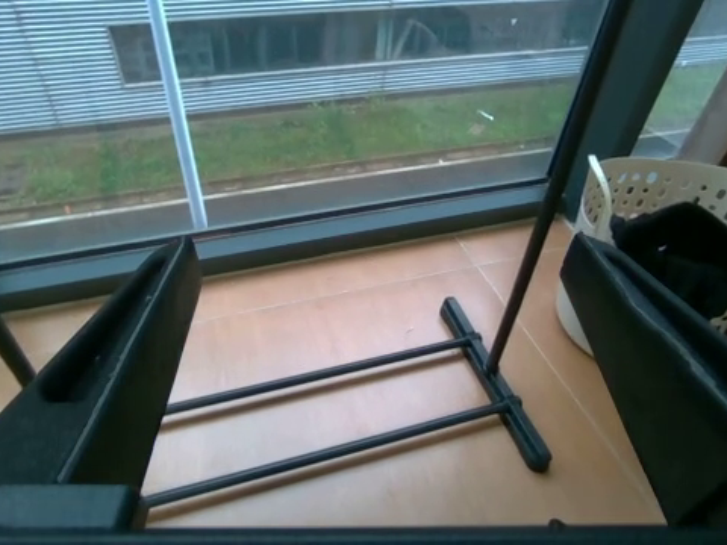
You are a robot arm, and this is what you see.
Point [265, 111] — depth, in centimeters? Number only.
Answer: 100.1
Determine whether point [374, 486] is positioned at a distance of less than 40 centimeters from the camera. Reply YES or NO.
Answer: NO.
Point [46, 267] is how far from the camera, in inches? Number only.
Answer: 40.4
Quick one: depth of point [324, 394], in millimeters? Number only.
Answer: 945
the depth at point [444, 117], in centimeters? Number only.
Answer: 117.2
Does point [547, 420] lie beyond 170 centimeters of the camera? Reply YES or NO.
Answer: NO.
